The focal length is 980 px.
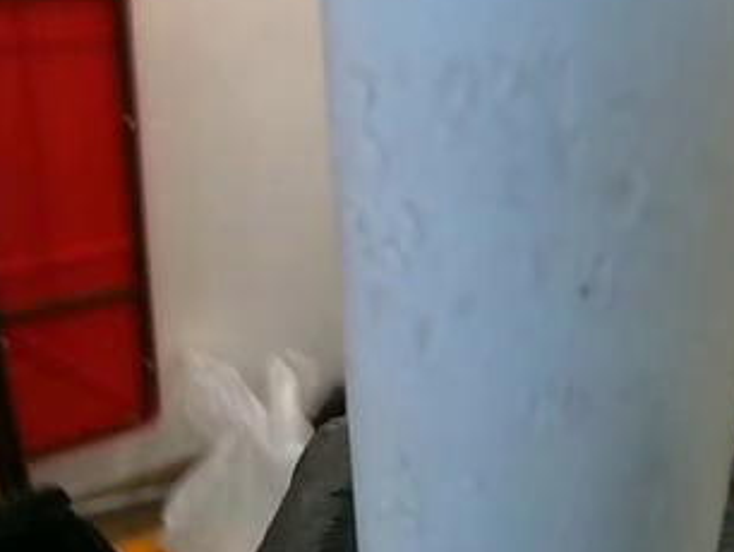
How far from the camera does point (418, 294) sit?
53 millimetres

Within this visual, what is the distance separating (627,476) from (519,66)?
2.5 centimetres

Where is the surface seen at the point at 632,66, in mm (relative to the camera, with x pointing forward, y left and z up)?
(45, -13, 10)

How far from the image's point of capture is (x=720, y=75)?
1.82 inches

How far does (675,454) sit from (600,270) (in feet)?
0.045

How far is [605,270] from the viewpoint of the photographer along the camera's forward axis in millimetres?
50

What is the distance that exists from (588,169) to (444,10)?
1.0cm

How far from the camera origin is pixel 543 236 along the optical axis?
4.9 centimetres

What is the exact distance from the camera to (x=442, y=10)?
46mm

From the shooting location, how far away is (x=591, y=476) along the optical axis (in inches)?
2.15

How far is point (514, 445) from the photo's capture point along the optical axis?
0.178ft

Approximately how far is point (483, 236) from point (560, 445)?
13 millimetres

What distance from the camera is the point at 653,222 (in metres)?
0.049

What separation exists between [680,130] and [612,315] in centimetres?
1.0

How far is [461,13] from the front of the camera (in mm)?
46

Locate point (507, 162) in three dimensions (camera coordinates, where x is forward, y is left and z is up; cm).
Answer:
(4.8, -0.7, 0.6)

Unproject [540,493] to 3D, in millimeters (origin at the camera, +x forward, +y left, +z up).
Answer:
(55, -10, -12)
